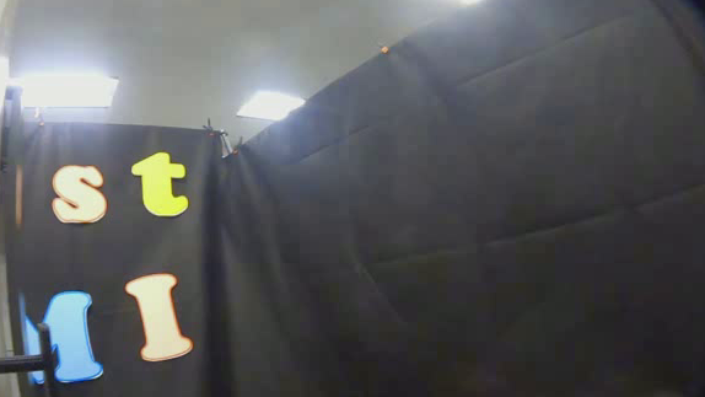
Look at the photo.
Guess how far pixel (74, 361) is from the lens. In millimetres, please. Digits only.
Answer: 992
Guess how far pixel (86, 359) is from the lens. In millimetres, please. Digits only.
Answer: 1027
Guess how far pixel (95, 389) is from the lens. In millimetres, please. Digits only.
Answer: 995
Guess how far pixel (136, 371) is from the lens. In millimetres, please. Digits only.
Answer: 1129
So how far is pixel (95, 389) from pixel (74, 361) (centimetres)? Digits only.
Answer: 13.4
